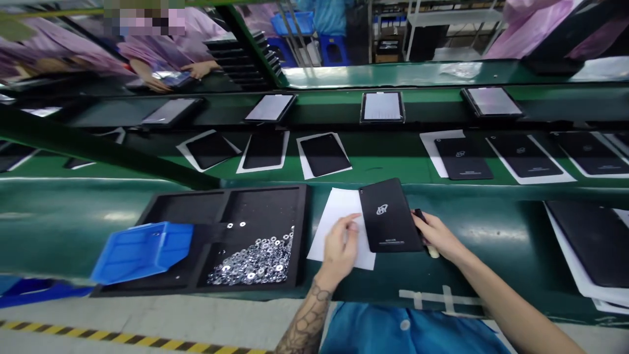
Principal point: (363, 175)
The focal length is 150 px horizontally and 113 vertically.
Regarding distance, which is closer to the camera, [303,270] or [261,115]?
[303,270]

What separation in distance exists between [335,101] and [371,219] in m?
0.63

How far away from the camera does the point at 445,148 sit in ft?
1.68

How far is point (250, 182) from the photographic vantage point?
1.524 feet

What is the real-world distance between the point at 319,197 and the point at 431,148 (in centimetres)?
41.4

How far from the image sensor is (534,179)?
16.99 inches

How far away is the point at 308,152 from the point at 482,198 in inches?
21.48

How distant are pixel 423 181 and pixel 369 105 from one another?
447 millimetres

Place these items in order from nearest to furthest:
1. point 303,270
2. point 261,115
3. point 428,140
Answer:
point 303,270
point 428,140
point 261,115

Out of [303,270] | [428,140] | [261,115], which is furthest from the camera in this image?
[261,115]

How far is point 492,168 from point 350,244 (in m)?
0.49

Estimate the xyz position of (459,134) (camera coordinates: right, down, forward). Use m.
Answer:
(0.335, -0.191, 0.535)

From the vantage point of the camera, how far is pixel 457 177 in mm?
455

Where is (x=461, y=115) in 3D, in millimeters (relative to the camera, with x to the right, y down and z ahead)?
(359, -292, 559)

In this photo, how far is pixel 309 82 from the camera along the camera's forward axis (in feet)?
6.04

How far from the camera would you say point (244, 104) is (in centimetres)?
66.9

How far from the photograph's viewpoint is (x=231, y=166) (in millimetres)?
528

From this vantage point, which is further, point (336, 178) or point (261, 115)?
point (261, 115)

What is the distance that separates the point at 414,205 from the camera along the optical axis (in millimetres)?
396

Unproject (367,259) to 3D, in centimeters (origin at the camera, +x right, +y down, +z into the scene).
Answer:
(0.9, 25.2, 34.9)

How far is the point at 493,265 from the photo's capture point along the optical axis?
1.122 ft

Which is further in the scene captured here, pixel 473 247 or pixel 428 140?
pixel 428 140

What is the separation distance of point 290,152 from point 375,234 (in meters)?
0.44
